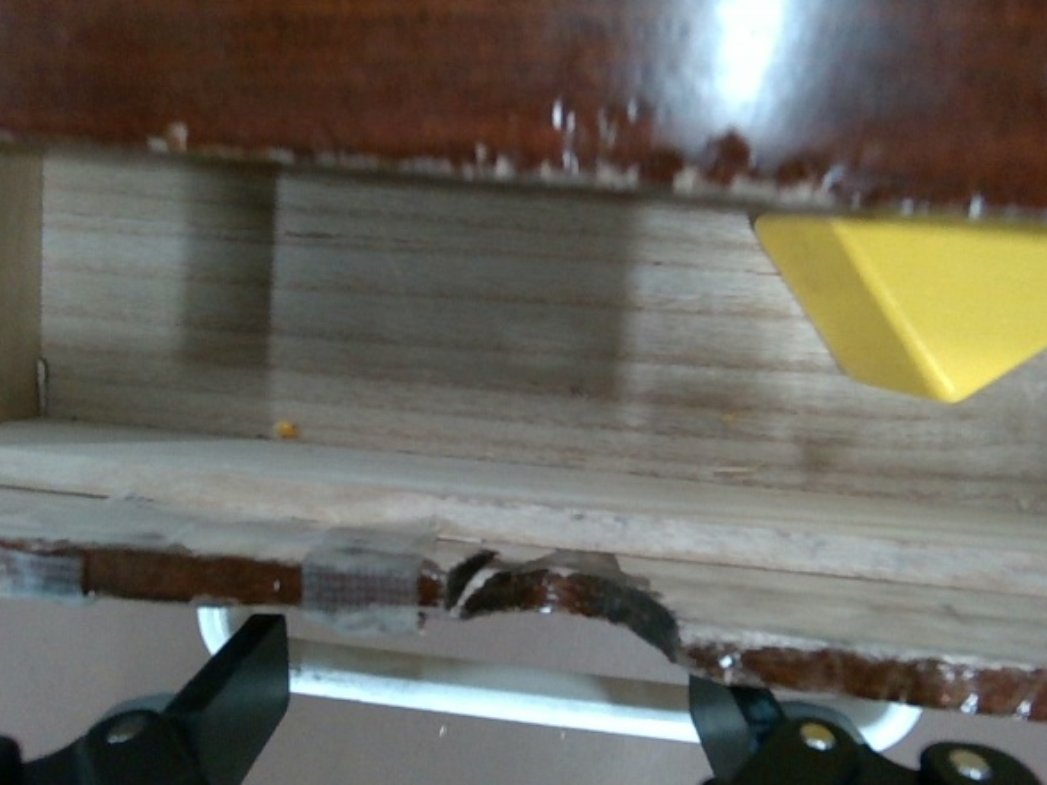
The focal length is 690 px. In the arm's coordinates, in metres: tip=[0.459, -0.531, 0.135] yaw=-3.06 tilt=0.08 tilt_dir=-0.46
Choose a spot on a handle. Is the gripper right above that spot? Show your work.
Handle: at (494, 696)
Spot straight below the gripper: (491, 654)
Gap right in the picture ≈ 0.001 m
Gap up in the picture ≈ -0.007 m
Picture right, in the arm's axes = (cos(yaw), sin(yaw)) = (cos(-3.06), sin(-3.06)) = (-0.997, -0.082)
Picture up, in the arm's axes = (-sin(yaw), cos(yaw)) = (0.082, -0.997)
Move = gap right * picture right + gap up * picture up = 0.001 * (-0.997, -0.082) + (-0.007) * (0.082, -0.997) = (-0.002, 0.007) m
Goal = tip + move = (0.459, -0.531) + (-0.002, 0.007) = (0.457, -0.524) m
Length of the move = sqrt((-0.002)^2 + 0.007^2) = 0.007 m
Lined up (within 0.02 m)? 0.007 < 0.02, so yes
